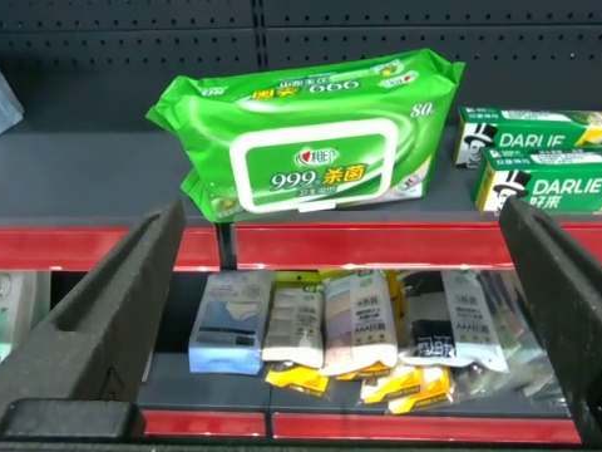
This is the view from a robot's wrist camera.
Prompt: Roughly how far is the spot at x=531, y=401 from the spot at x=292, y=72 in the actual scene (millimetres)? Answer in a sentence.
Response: Between the spot at x=531, y=401 and the spot at x=292, y=72, the distance is 642mm.

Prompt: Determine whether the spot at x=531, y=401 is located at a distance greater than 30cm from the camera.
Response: Yes.

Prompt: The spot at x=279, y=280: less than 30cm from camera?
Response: No.

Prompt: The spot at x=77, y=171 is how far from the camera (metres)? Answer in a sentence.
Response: In camera coordinates, the spot at x=77, y=171 has a depth of 0.414m.

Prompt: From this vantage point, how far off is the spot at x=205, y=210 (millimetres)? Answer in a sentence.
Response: The spot at x=205, y=210 sits 353mm from the camera.

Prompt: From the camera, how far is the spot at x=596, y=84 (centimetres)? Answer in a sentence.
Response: The depth of the spot at x=596, y=84 is 52.9cm.

